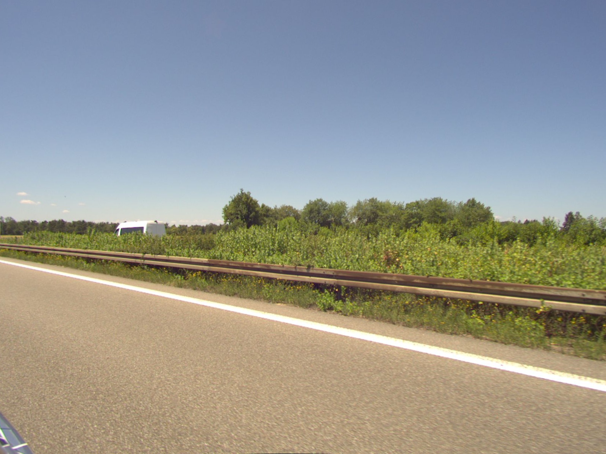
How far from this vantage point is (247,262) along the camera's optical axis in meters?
9.49

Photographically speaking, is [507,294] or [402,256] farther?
[402,256]

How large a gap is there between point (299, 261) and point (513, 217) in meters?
28.0

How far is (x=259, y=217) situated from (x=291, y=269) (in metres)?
62.5

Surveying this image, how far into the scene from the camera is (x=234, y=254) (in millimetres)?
11032

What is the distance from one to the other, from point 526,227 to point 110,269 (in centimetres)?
3020

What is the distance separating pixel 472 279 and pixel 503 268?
0.75m

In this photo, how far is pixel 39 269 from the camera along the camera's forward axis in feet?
48.9

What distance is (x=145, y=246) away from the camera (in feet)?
44.1

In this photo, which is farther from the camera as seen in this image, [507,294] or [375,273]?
[375,273]

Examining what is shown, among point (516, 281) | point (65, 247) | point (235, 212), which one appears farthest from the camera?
point (235, 212)

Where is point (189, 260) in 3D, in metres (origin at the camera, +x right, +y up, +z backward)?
(-3.09, -0.89, -10.14)

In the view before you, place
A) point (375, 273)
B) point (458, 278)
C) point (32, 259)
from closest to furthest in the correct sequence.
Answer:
point (458, 278), point (375, 273), point (32, 259)

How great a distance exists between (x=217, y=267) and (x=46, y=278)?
648cm

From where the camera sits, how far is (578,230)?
2869 cm

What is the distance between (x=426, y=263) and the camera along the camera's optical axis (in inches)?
254

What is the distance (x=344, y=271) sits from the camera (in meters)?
7.10

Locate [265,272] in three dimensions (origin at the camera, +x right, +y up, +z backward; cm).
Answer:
(-85, -98, -846)

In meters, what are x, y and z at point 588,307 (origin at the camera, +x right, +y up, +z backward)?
(3.54, -0.97, -4.84)

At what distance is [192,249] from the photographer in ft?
40.0

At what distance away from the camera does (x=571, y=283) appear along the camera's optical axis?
200 inches

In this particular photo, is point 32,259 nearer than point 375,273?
No

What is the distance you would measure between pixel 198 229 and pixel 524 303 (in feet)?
32.2
